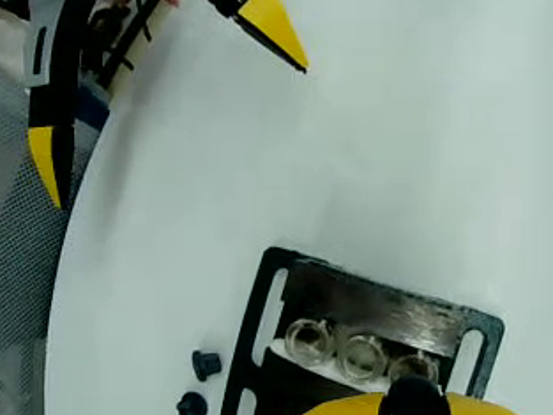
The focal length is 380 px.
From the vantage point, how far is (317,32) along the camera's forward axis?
0.241 meters

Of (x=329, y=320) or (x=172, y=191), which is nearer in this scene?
(x=329, y=320)

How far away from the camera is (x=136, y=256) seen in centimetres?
24.6

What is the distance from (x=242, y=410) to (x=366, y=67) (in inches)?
8.71

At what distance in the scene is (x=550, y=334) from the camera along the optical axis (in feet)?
0.498

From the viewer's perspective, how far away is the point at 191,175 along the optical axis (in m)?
0.244

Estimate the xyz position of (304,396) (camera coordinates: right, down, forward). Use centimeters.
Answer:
(0.8, 8.1, 14.9)

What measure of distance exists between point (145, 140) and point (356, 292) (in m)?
0.194

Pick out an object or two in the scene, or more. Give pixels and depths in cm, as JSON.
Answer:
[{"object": "small dark rubber stopper", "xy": [414, 398], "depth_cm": 10.4}, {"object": "dark vise", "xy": [249, 380], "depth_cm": 19.8}]

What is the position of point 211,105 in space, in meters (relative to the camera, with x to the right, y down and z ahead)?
(-0.049, -0.069, 0.253)

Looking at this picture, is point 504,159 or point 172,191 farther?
point 172,191

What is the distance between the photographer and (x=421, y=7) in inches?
8.70

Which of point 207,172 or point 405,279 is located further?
point 207,172

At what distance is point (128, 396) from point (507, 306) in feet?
0.834

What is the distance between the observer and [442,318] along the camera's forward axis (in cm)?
13.7

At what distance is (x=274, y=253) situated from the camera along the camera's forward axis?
0.207 metres

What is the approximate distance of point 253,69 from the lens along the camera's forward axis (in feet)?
0.816

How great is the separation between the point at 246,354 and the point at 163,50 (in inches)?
9.40
